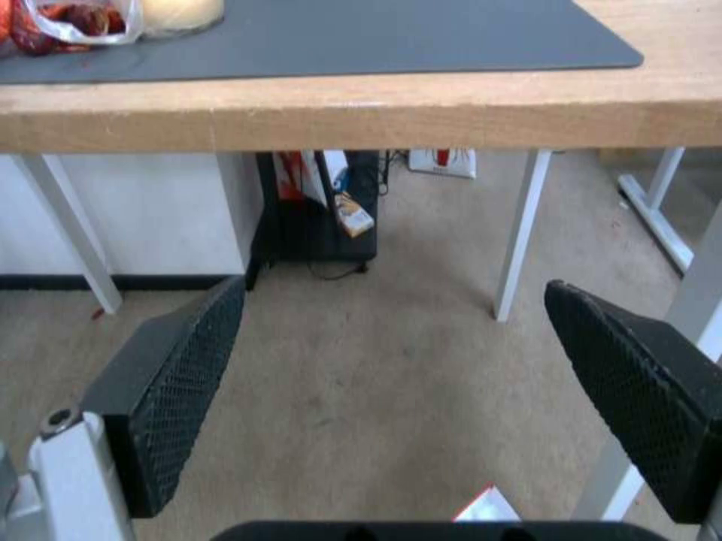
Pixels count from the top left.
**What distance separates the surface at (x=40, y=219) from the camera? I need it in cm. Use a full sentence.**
Along the camera's viewing axis, the surface at (x=40, y=219) is 108.5 cm out.

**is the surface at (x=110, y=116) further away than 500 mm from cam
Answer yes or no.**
No.

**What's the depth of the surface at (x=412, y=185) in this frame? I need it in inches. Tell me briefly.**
The surface at (x=412, y=185) is at a depth of 62.1 in.

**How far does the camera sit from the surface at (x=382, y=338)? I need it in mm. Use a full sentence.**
From where the picture was taken, the surface at (x=382, y=338) is about 1075 mm away.

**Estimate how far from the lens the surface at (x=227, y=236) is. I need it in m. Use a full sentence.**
From where the picture was taken, the surface at (x=227, y=236) is about 1.105 m away.

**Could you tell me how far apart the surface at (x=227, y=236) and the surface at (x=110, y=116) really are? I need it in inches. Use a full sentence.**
The direct distance between the surface at (x=227, y=236) and the surface at (x=110, y=116) works out to 36.6 in.

